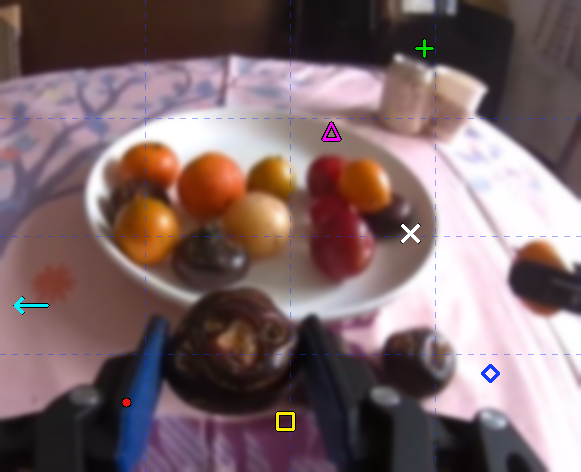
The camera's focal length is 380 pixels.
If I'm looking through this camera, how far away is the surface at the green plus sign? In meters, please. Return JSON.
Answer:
{"estimate_m": 1.172}
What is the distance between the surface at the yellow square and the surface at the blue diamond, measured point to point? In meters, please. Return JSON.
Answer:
{"estimate_m": 0.138}
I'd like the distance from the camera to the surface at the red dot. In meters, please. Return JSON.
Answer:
{"estimate_m": 0.068}
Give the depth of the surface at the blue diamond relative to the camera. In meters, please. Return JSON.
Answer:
{"estimate_m": 0.208}
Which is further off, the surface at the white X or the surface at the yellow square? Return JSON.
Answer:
{"estimate": "surface at the white X"}
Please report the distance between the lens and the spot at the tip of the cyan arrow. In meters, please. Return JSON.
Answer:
{"estimate_m": 0.184}
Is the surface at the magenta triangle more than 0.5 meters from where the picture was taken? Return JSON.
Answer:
{"estimate": false}
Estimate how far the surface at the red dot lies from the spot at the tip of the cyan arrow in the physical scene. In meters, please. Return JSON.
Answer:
{"estimate_m": 0.178}
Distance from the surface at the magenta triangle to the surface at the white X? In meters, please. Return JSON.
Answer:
{"estimate_m": 0.143}
